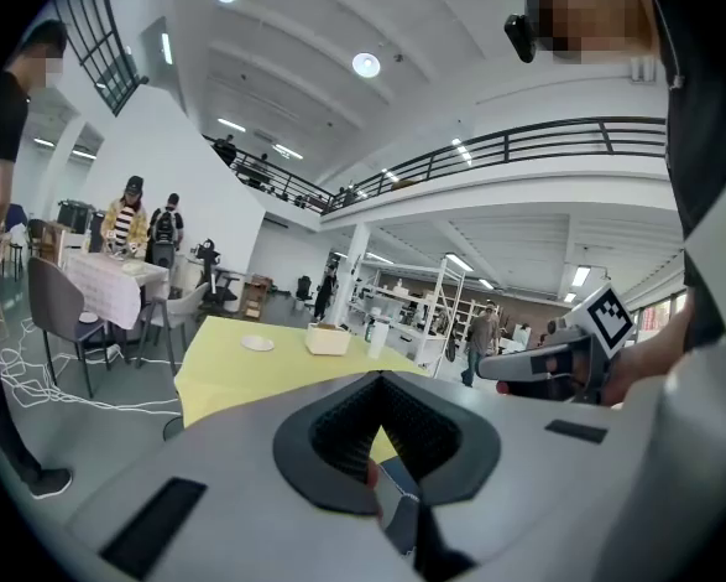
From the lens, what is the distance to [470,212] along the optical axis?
78.64 inches

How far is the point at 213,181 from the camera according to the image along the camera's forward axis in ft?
8.929

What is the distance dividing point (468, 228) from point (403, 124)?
3.361 meters

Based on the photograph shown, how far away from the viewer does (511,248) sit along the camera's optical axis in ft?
9.786

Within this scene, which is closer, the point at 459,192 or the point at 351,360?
the point at 351,360

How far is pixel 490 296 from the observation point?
5979 mm

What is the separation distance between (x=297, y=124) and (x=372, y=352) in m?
8.236

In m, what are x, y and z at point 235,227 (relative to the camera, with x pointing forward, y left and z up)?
(3.204, 2.531, 1.216)

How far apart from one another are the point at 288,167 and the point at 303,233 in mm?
4019

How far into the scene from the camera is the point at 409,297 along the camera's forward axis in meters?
2.560

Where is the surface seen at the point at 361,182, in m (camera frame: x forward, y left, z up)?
(4.507, 0.063, 2.878)

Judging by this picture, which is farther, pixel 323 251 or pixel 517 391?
pixel 323 251

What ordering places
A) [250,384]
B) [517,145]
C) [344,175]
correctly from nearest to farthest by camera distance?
[250,384] → [517,145] → [344,175]

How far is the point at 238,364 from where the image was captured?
2.061ft

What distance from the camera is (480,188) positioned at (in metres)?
1.774

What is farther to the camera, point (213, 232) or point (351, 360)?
point (213, 232)

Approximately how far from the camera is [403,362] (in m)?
1.199

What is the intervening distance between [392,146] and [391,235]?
2.648 m

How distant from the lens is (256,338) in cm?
84.6

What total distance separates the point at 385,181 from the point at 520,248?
11.158 feet

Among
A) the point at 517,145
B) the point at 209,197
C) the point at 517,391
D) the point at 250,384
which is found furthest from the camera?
the point at 209,197

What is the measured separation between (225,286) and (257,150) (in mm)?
7697

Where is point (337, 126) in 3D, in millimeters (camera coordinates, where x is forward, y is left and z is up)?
(5253, 1024, 5799)
